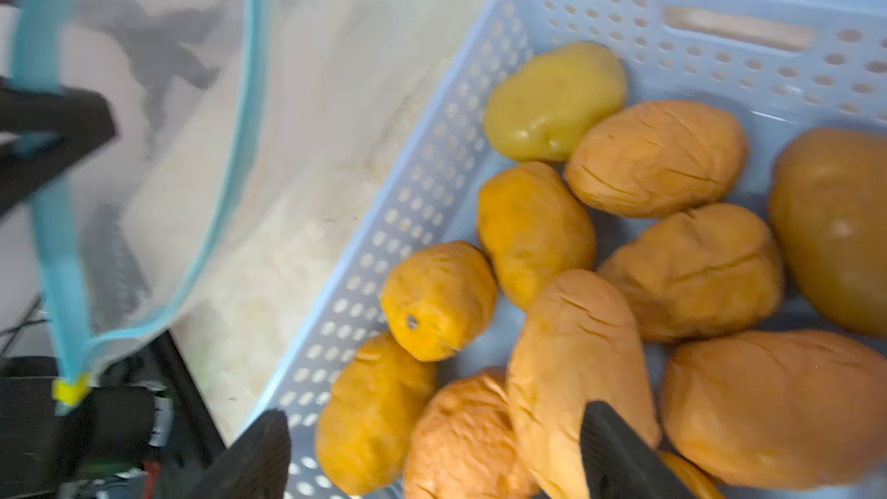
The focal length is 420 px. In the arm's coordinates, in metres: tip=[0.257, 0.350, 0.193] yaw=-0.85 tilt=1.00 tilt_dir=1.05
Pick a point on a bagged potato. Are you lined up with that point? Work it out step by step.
Bagged potato: at (698, 273)
Going straight down, the gripper lands at: (541, 425)
Error right in the picture ≈ 0.072 m
Error up in the picture ≈ 0.058 m
Picture right, in the arm's axes = (cos(yaw), sin(yaw)) = (cos(-0.85), sin(-0.85)) = (0.660, -0.751)
Picture up, in the arm's axes = (-sin(yaw), cos(yaw)) = (0.751, 0.660)
Move = error right · picture right + error up · picture up = 0.072 · (0.660, -0.751) + 0.058 · (0.751, 0.660) = (0.091, -0.016) m
Goal = tip + move = (0.257, 0.350) + (0.091, -0.016) = (0.348, 0.334) m
Length of the move = √(0.091² + (-0.016)²) = 0.092 m
Lined up (within 0.02 m)? 0.092 ≥ 0.02, so no
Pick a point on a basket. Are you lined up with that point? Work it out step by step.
Basket: at (802, 55)
Going straight down, the gripper lands at: (541, 425)
Error right in the picture ≈ 0.138 m
Error up in the picture ≈ 0.151 m
Picture right, in the arm's axes = (cos(yaw), sin(yaw)) = (cos(-0.85), sin(-0.85)) = (0.660, -0.751)
Picture up, in the arm's axes = (-sin(yaw), cos(yaw)) = (0.751, 0.660)
Move = error right · picture right + error up · picture up = 0.138 · (0.660, -0.751) + 0.151 · (0.751, 0.660) = (0.204, -0.004) m
Goal = tip + move = (0.257, 0.350) + (0.204, -0.004) = (0.461, 0.346) m
Length of the move = √(0.204² + (-0.004)²) = 0.204 m
Lined up (within 0.02 m)? 0.204 ≥ 0.02, so no
